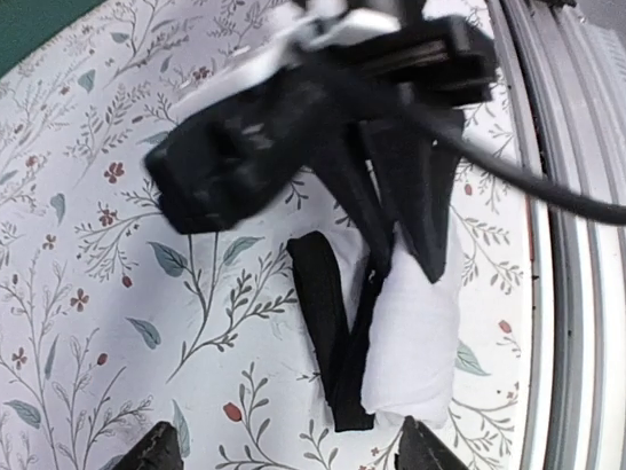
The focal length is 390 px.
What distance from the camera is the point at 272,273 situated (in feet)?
0.708

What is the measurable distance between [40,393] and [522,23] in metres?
0.499

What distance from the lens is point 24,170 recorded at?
25.6cm

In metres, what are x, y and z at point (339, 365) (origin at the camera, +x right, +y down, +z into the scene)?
(0.014, 0.065, 0.187)

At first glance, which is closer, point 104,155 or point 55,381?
point 55,381

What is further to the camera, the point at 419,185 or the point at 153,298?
the point at 153,298

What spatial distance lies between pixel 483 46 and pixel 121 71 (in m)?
0.296

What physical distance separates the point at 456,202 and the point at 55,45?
420mm

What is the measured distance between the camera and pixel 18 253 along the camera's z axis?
226 mm

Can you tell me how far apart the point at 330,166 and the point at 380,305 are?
0.061 m

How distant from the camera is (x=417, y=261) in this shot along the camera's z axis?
163 mm

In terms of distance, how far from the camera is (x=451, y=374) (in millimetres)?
159

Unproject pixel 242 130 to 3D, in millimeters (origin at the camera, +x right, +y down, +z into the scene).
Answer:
(-14, -21, 75)

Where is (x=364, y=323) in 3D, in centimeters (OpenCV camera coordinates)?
(2.6, 4.5, 19.4)

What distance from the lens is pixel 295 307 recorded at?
0.208m

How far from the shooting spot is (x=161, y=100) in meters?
0.274

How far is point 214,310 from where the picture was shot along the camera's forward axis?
208 millimetres

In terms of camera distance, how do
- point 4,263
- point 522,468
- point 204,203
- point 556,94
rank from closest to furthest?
point 204,203, point 522,468, point 4,263, point 556,94

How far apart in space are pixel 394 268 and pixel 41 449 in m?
0.231

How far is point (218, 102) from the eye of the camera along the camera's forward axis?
2.91 inches

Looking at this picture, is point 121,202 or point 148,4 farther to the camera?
point 148,4

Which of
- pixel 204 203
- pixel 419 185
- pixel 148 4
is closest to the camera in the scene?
pixel 204 203

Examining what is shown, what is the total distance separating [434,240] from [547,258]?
13.2 centimetres
